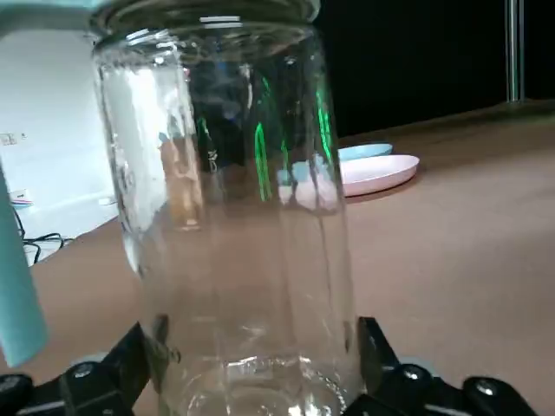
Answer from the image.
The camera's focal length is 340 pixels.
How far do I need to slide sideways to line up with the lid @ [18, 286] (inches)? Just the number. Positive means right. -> -3.2
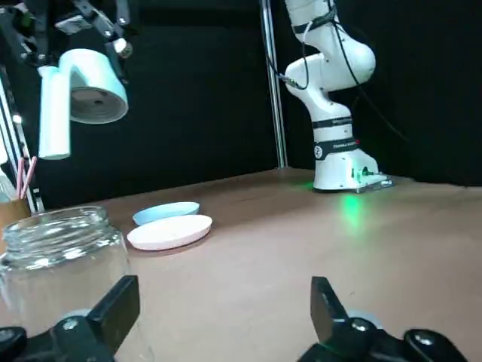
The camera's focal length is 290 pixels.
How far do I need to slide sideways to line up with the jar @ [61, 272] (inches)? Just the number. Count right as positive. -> -3.6
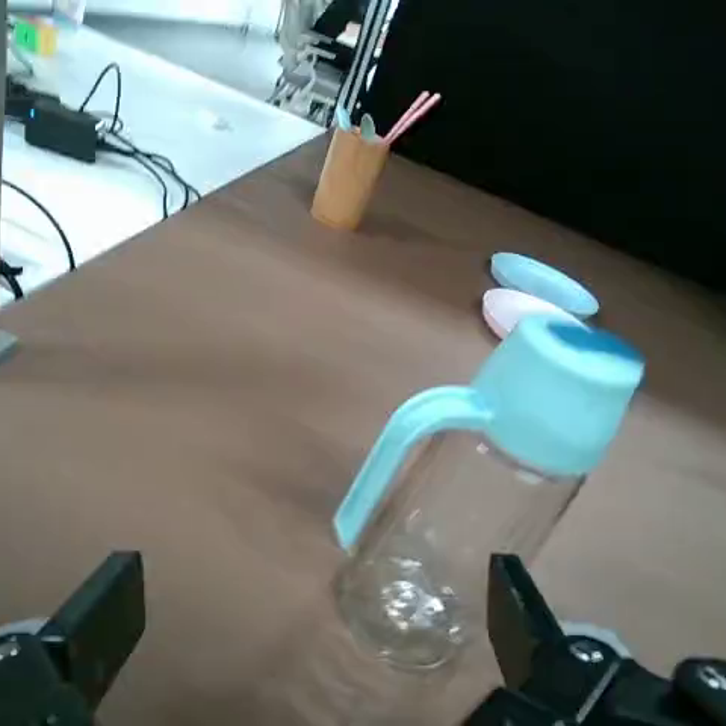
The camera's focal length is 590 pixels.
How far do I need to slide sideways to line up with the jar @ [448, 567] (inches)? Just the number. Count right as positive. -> +2.2
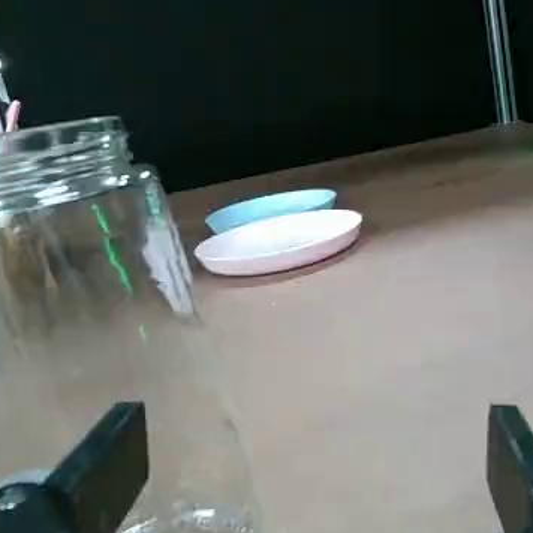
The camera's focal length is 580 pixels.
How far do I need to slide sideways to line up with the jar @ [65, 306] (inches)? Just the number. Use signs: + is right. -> -2.7
